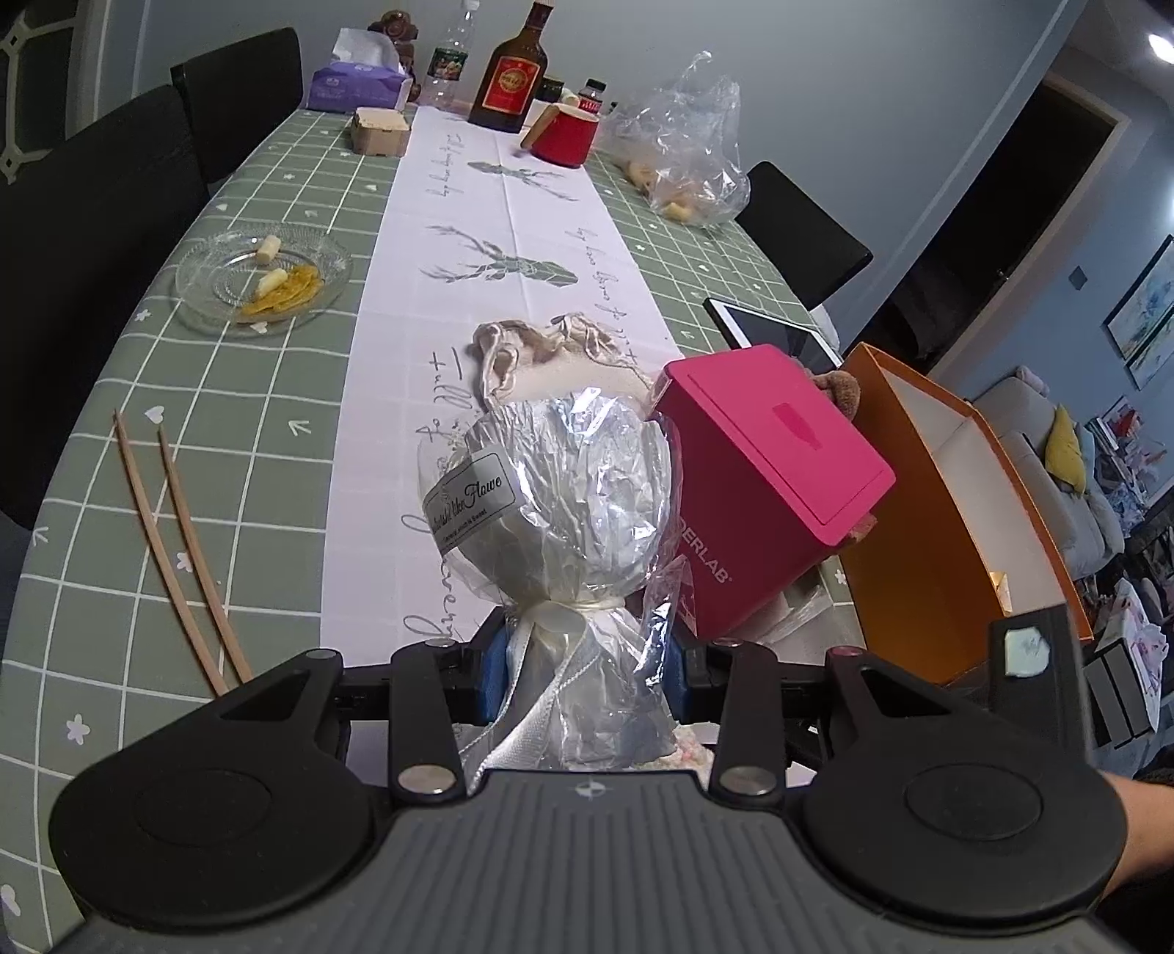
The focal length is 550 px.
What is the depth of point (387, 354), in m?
0.35
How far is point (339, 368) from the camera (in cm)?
32.9
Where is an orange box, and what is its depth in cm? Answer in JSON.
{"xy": [960, 518], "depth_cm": 30.7}
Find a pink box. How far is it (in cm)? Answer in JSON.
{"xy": [780, 475], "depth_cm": 23.8}
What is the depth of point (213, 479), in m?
0.24
